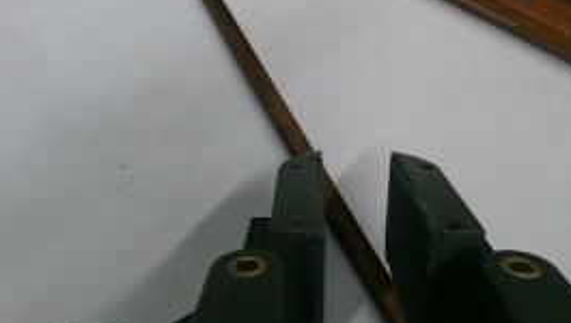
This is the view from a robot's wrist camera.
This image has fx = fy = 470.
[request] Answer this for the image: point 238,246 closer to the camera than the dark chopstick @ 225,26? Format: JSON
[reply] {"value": true}
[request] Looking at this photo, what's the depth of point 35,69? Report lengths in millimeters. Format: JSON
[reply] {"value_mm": 124}
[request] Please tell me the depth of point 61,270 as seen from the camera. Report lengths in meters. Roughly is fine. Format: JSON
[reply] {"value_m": 0.11}
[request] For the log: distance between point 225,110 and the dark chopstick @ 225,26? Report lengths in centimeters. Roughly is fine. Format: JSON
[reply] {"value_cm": 3}
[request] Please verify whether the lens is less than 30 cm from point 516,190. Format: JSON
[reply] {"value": true}
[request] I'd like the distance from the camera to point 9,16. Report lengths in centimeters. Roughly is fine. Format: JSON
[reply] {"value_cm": 13}
